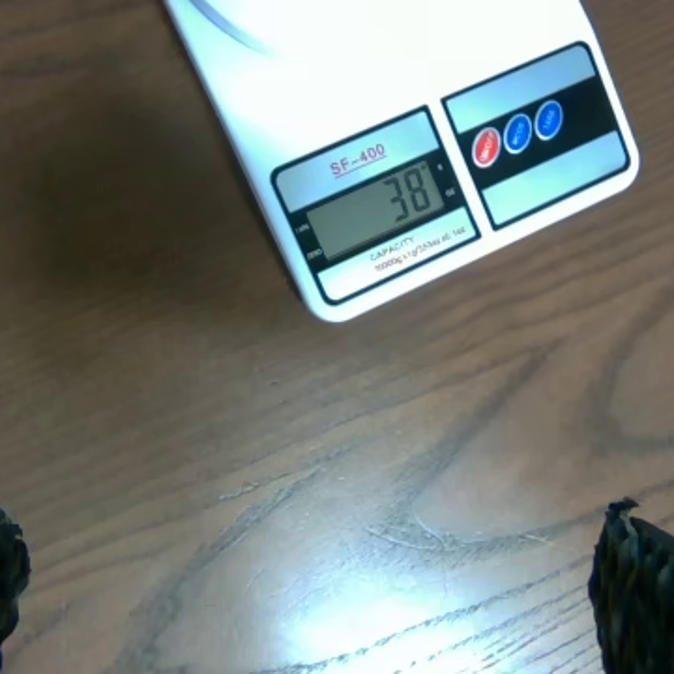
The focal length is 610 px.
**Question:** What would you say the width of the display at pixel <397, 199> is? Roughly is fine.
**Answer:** 0.02 m

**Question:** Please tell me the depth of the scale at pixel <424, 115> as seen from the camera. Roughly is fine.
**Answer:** 0.23 m

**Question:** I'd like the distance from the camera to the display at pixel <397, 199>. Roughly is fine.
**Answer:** 0.23 m

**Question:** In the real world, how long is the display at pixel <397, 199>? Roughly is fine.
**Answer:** 0.05 m

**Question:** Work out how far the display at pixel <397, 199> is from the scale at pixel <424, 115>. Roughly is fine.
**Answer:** 0.03 m

